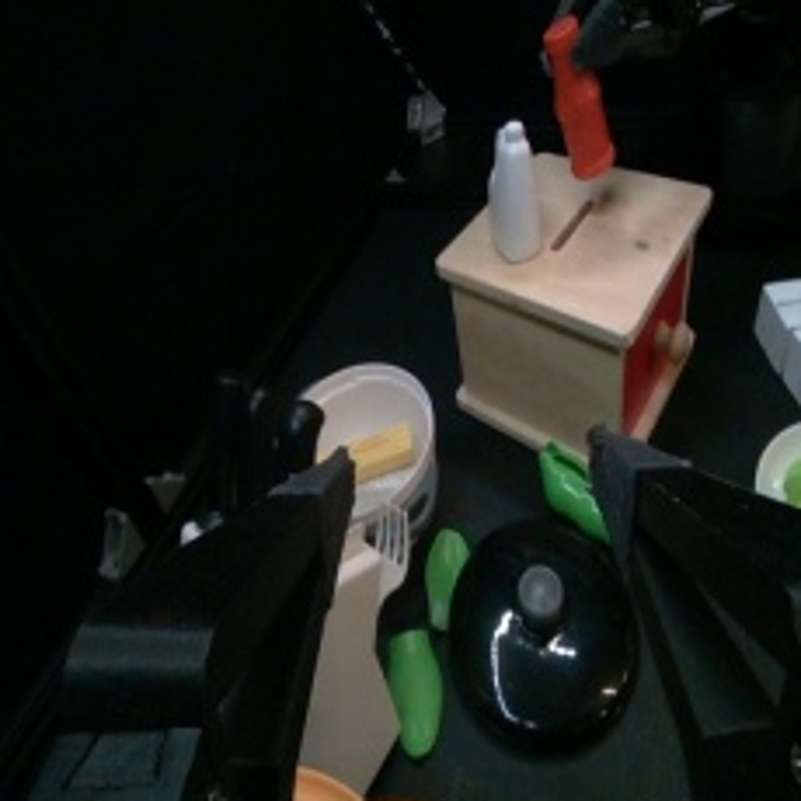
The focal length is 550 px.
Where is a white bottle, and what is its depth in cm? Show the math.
Position in the image: (517, 221)
Opposite edges: (489, 191), (534, 191)
Size in the image = 534 - 489 = 45 px
Actual size ≈ 2.9 cm
Distance from the camera = focal length × actual size / size in the image = 550 × 2.9 / 45 = 35.4 cm
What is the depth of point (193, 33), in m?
0.404
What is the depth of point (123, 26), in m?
0.353
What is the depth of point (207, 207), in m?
0.432
